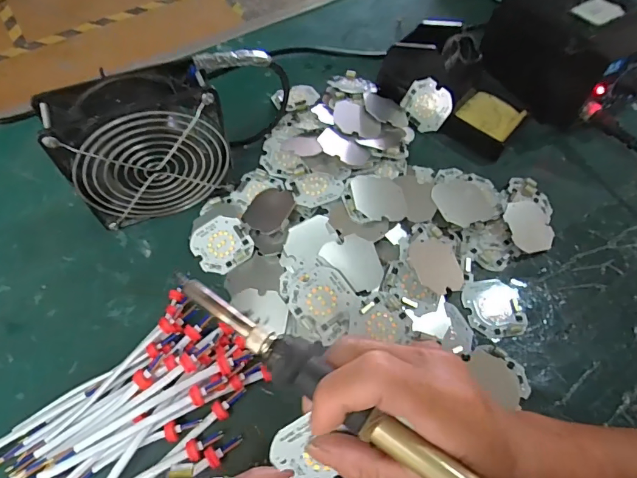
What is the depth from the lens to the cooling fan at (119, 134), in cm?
33.4
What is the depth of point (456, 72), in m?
0.385
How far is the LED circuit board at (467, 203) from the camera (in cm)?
37.2
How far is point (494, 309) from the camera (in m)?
0.337
